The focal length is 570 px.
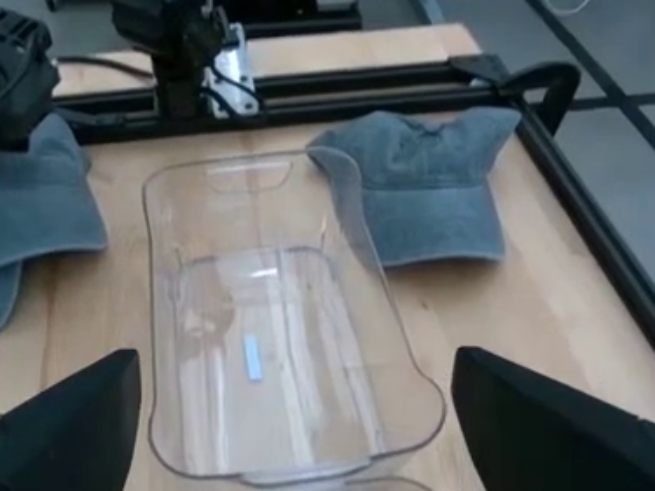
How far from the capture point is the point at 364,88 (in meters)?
0.690

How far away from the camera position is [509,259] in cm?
54.7

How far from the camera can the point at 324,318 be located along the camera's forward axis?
19.16 inches

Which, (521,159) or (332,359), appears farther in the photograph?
(521,159)

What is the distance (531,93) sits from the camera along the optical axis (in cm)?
71.7

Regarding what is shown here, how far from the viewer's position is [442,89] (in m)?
0.688

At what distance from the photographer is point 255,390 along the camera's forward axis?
0.435m

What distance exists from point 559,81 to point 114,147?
51.1cm

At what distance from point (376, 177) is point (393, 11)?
2.219m

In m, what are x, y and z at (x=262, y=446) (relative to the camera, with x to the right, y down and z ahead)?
(-0.048, 0.148, 0.406)

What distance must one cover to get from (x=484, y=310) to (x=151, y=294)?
0.291 metres

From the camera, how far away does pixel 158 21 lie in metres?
0.510

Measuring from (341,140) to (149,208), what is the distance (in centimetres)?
20.6

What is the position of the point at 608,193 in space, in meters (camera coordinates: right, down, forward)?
(0.861, -0.160, 1.915)

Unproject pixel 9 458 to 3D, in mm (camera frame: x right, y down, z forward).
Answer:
(-36, 24, 58)

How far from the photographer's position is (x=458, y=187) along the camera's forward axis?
541mm

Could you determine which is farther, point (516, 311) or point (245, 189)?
point (245, 189)

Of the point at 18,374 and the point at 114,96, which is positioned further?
the point at 114,96

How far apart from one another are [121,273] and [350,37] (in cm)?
45.9

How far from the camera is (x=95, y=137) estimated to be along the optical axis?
23.62 inches

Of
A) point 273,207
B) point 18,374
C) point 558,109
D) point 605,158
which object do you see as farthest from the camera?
point 605,158

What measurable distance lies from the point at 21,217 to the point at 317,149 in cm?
29.8

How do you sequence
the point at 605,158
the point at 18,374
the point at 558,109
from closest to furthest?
the point at 18,374, the point at 558,109, the point at 605,158
